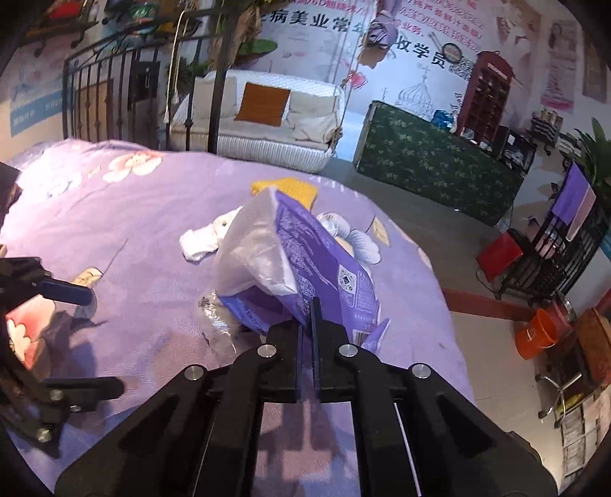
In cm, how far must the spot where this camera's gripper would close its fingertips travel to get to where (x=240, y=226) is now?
6.3

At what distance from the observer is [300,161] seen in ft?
4.388

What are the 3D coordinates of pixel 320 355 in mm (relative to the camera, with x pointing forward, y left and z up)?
(79, -5, -39)

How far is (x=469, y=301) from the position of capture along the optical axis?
113.9cm

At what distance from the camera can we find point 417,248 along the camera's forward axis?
0.370 metres

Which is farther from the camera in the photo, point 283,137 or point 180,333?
point 283,137

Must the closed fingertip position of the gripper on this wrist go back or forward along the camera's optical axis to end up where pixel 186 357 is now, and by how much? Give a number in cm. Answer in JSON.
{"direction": "forward", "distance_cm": 3.9}

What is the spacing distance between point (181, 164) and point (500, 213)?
302.7 centimetres

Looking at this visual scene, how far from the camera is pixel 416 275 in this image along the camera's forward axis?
31.2 cm

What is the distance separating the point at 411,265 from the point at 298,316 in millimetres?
271

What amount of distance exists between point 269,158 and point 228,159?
0.965 metres

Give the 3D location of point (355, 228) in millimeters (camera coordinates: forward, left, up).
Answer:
(360, -75, 30)

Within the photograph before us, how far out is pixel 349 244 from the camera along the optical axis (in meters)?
0.332

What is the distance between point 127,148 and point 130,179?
266 mm

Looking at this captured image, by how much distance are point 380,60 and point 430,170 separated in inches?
50.82

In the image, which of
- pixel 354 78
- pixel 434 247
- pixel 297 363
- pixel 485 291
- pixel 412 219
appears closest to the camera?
pixel 297 363

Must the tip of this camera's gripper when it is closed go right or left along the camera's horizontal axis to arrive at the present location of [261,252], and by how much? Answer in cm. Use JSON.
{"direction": "left", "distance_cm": 2.4}

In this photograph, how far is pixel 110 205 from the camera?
0.295 m

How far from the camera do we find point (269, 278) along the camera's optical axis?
108 millimetres

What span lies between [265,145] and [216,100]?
1.902 feet

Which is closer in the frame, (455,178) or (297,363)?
(297,363)

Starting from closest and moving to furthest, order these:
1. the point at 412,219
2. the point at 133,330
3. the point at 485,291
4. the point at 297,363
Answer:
the point at 297,363, the point at 133,330, the point at 485,291, the point at 412,219

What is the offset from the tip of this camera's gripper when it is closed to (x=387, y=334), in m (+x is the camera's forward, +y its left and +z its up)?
(0.101, -0.084, -0.056)

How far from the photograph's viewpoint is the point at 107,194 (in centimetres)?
31.6

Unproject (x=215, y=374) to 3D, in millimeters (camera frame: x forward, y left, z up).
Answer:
(70, 33, -45)

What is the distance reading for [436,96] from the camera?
1.905 m

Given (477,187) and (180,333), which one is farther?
(477,187)
